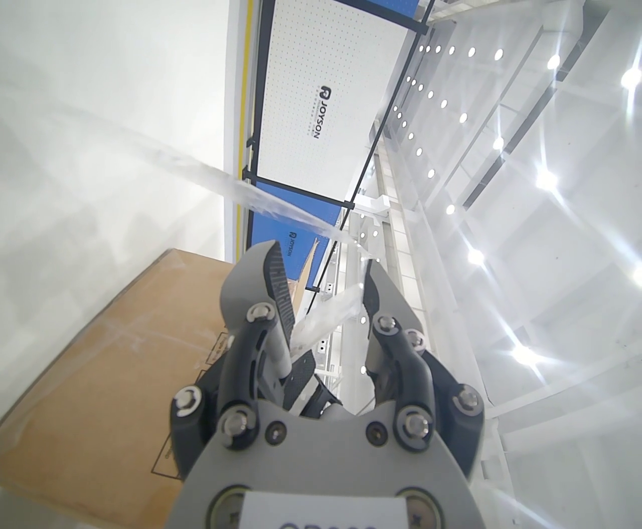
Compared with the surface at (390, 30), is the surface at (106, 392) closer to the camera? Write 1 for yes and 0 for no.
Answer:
1
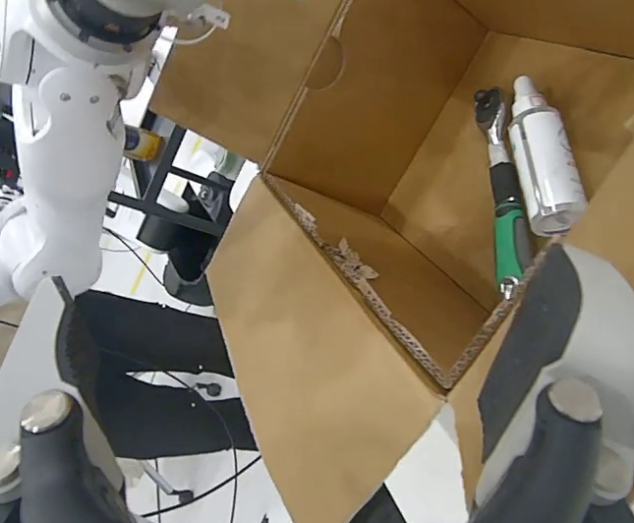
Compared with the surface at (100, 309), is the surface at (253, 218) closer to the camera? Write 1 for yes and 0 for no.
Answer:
1
